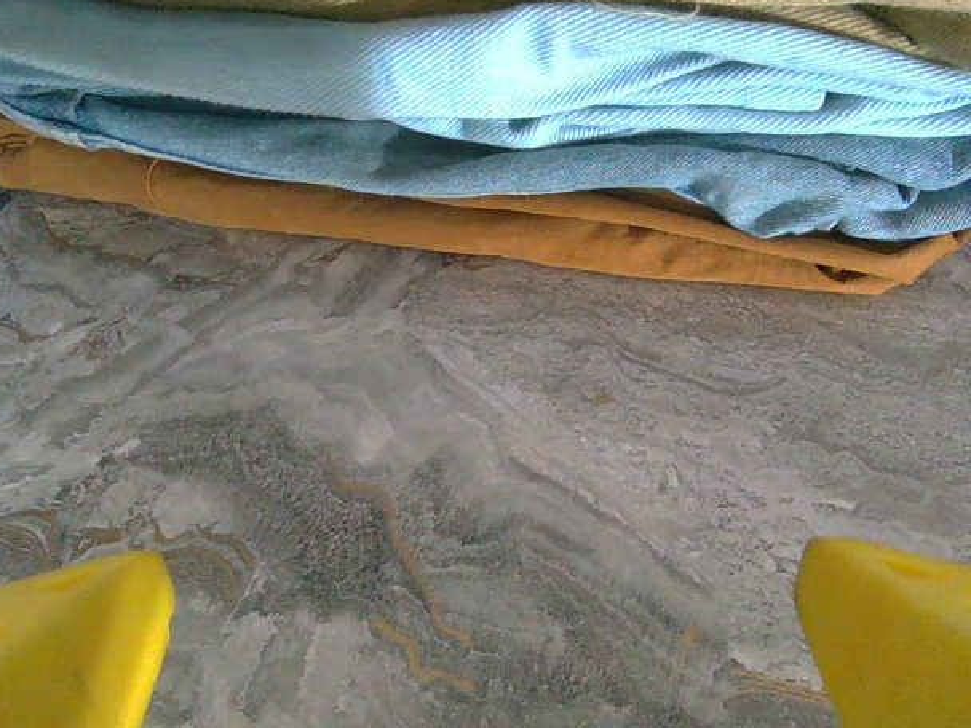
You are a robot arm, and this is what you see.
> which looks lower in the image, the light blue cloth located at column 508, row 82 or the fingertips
the fingertips
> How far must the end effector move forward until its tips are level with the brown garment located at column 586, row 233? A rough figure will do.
130mm
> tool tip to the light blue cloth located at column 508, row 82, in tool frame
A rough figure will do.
right by 8mm, then up by 64mm, then forward by 100mm
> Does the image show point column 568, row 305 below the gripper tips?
no
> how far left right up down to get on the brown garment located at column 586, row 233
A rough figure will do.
right by 36mm, then up by 17mm
